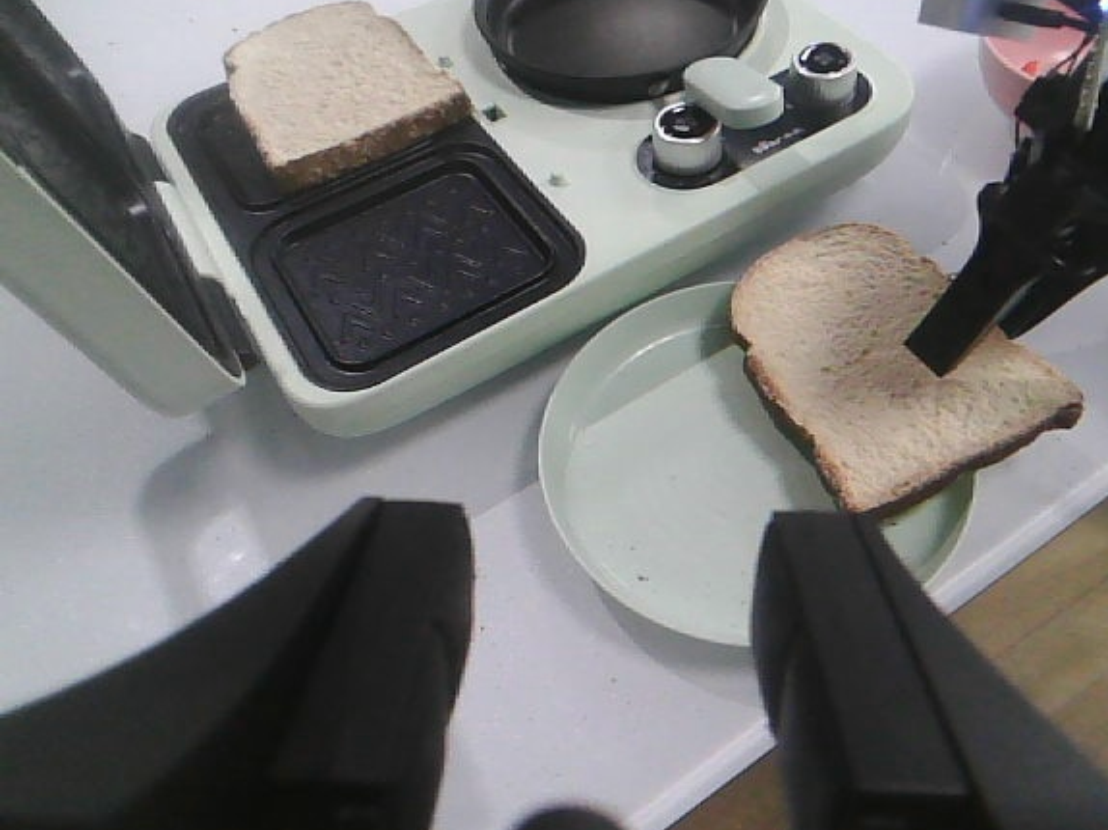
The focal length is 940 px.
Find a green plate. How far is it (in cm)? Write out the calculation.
Pixel: (666, 462)
Edge pixels: (562, 535), (782, 434)
Size in the image = sqrt((782 - 562)^2 + (535 - 434)^2) = 242 px
Physical size ≈ 11.0 cm
Depth = focal length * physical size / size in the image = 940 * 11.0 / 242 = 42.7 cm
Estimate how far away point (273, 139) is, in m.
0.482
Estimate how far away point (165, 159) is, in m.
0.499
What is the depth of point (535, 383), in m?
0.464
